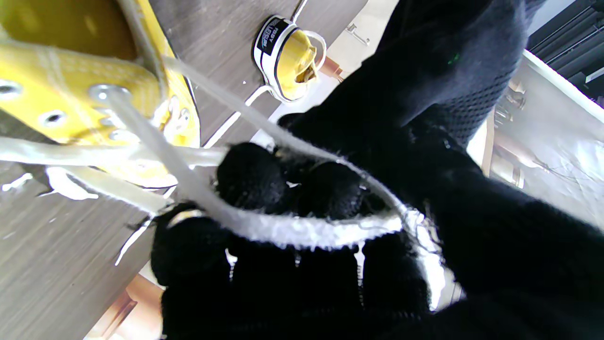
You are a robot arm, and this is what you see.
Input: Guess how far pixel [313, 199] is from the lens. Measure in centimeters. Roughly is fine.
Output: 8
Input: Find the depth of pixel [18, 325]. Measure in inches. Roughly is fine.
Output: 8
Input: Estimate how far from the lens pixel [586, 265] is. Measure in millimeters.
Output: 46
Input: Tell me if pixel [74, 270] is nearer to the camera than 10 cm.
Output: No.
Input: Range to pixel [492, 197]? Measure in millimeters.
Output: 61
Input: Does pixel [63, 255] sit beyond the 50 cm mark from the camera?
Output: No.
